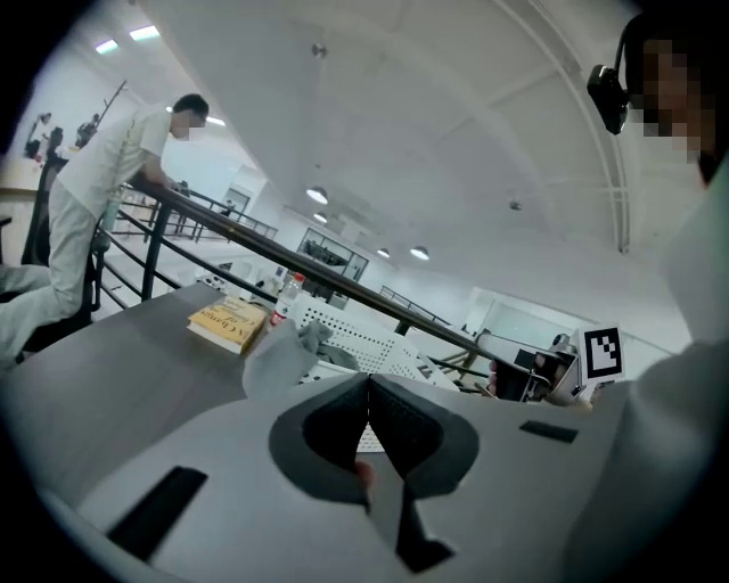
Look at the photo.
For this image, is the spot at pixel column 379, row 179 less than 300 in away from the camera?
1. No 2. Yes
2
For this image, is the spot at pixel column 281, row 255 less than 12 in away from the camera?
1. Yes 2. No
2
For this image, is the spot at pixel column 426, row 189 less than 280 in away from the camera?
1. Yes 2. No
1
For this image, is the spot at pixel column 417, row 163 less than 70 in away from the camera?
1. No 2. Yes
1
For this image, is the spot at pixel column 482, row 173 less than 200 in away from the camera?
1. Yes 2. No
1
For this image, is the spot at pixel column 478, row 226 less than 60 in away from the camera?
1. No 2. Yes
1
